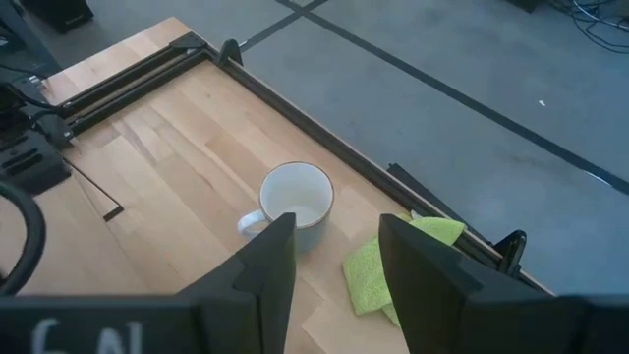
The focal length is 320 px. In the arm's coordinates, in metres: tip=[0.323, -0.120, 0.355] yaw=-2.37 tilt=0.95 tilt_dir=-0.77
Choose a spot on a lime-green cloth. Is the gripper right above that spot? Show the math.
Lime-green cloth: pixel (370, 295)
Where the gripper would land: (333, 346)
Gap right in the image ≈ 0.048 m
Gap up in the image ≈ 0.055 m
Image right, in the arm's axes = (cos(yaw), sin(yaw)) = (cos(-2.37), sin(-2.37)) = (-0.717, -0.697)
Image up, in the arm's axes = (-sin(yaw), cos(yaw)) = (0.697, -0.717)
Move = gap right * image right + gap up * image up = 0.048 * (-0.717, -0.697) + 0.055 * (0.697, -0.717) = (0.004, -0.073) m
New position = tip + move = (0.323, -0.120) + (0.004, -0.073) = (0.327, -0.193) m
Length of the move = sqrt(0.004^2 + (-0.073)^2) = 0.073 m
Lined up (within 0.02 m)? 0.073 >= 0.02, so no
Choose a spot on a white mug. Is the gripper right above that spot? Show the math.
White mug: pixel (296, 190)
Where the gripper would land: (333, 346)
Gap right in the image ≈ -0.043 m
Gap up in the image ≈ 0.163 m
Image right, in the arm's axes = (cos(yaw), sin(yaw)) = (cos(-2.37), sin(-2.37)) = (-0.717, -0.697)
Image up, in the arm's axes = (-sin(yaw), cos(yaw)) = (0.697, -0.717)
Move = gap right * image right + gap up * image up = -0.043 * (-0.717, -0.697) + 0.163 * (0.697, -0.717) = (0.144, -0.087) m
New position = tip + move = (0.323, -0.120) + (0.144, -0.087) = (0.467, -0.207) m
Length of the move = sqrt(0.144^2 + (-0.087)^2) = 0.168 m
Lined up (within 0.02 m)? 0.168 >= 0.02, so no
